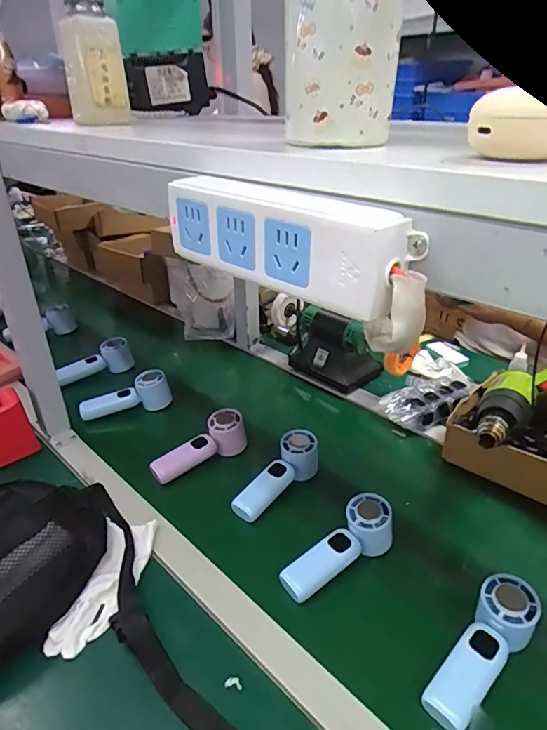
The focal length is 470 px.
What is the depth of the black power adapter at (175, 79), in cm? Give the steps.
Edge pixels: (129, 95), (216, 95)
Actual size ≈ 13.6 cm
Size in the image = 216 − 129 = 87 px
Depth = focal length × actual size / size in the image = 470 × 13.6 / 87 = 73.5 cm
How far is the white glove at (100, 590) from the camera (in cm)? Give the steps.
Edge pixels: (137, 526), (65, 660)
Actual size ≈ 17.6 cm
Size in the image = √((137 − 65)² + (660 − 526)²) = 152 px
Depth = focal length × actual size / size in the image = 470 × 17.6 / 152 = 54.4 cm
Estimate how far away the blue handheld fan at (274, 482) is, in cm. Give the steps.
Edge pixels: (314, 434), (246, 522)
Actual size ≈ 15.9 cm
Size in the image = √((314 − 246)² + (522 − 434)²) = 111 px
Depth = focal length × actual size / size in the image = 470 × 15.9 / 111 = 67.3 cm
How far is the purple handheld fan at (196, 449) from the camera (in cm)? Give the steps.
Edge pixels: (149, 465), (244, 426)
Actual size ≈ 16.0 cm
Size in the image = √((244 − 149)² + (465 − 426)²) = 103 px
Depth = focal length × actual size / size in the image = 470 × 16.0 / 103 = 73.0 cm
